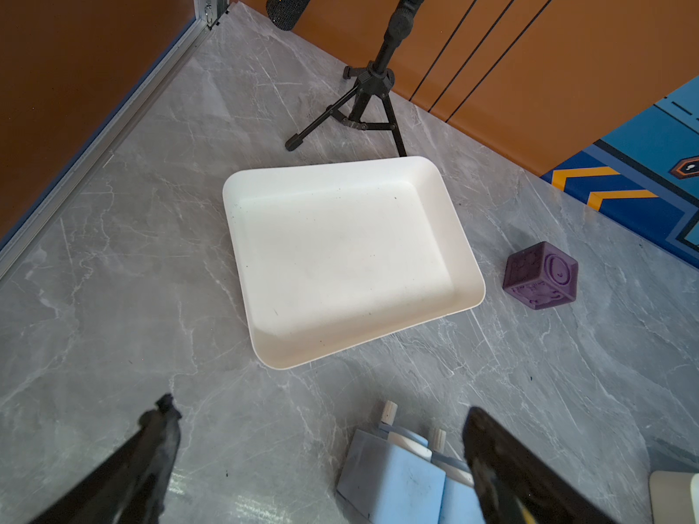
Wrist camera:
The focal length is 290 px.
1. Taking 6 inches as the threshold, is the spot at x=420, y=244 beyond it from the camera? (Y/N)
Y.
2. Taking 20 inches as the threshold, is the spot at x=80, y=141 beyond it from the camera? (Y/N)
N.
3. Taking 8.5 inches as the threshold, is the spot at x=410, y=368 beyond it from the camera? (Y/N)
Y.
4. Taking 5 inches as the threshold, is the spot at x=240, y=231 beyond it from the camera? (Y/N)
Y.
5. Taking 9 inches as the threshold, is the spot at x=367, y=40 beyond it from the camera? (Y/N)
Y.
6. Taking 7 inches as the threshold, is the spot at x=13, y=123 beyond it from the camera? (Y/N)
Y.
